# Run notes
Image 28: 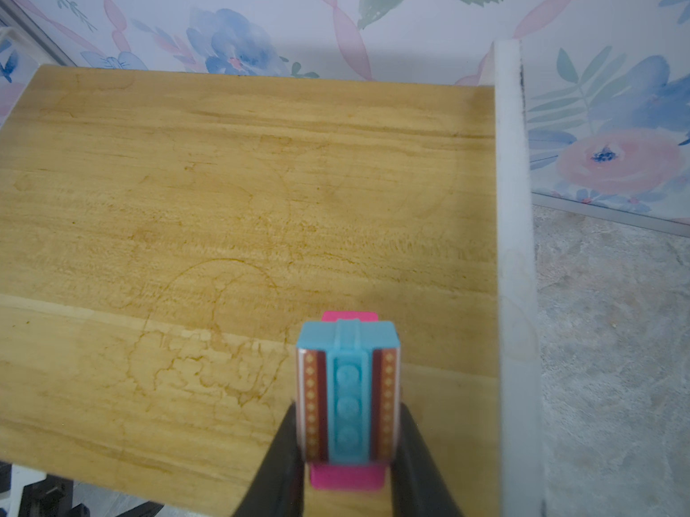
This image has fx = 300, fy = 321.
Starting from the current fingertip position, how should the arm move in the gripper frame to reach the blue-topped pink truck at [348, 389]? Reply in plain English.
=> To get to the blue-topped pink truck at [348, 389]: 0.1 centimetres right, 2.9 centimetres up and 1.3 centimetres back.
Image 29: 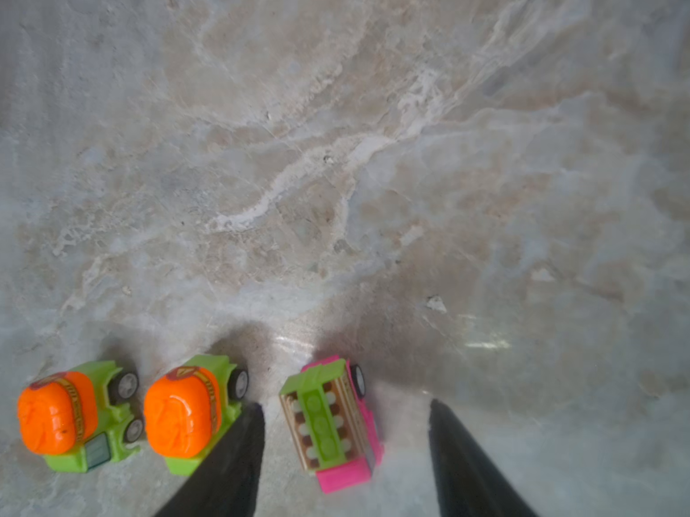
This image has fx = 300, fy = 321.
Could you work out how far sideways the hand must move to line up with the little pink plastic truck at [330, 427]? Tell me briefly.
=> Best guess: 0.4 centimetres left.
